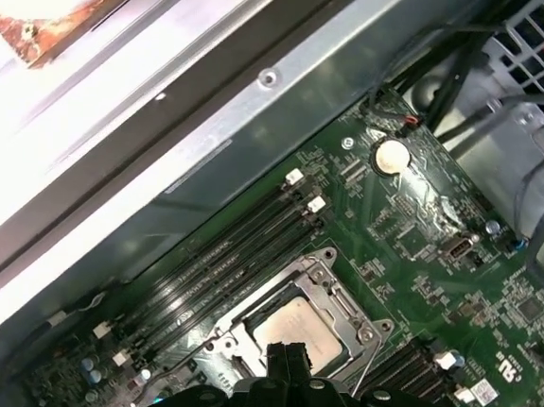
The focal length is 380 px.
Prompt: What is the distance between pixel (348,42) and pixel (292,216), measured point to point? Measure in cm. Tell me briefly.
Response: Around 15.0 cm, point to point.

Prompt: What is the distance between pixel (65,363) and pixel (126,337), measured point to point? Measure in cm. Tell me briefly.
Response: Around 5.1 cm, point to point.

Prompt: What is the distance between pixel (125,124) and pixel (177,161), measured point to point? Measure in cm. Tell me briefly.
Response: Around 1.5 cm, point to point.

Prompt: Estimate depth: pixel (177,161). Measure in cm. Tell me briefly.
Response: Depth: 8.6 cm.

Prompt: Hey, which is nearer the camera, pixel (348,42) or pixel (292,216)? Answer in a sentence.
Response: Pixel (348,42) is closer.

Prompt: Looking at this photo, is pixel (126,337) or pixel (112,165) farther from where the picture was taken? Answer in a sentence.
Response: Pixel (126,337) lies farther out.

